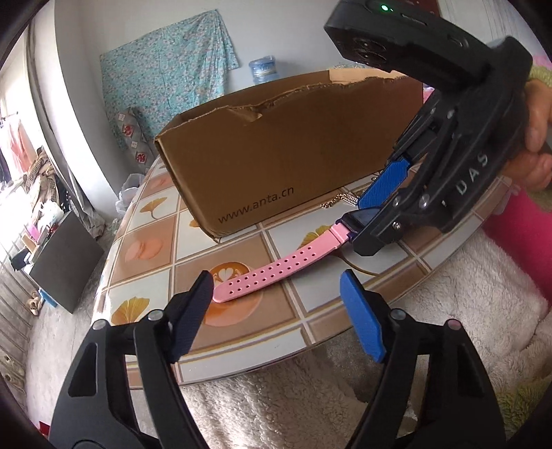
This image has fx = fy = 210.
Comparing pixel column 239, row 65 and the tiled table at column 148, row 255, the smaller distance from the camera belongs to the tiled table at column 148, row 255.
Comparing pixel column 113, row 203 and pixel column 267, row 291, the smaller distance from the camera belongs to pixel column 267, row 291.
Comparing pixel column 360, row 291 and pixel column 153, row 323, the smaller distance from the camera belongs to pixel column 153, row 323.
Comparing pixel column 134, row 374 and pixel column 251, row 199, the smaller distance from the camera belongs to pixel column 134, row 374.
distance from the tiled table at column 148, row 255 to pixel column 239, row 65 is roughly 209.7 cm
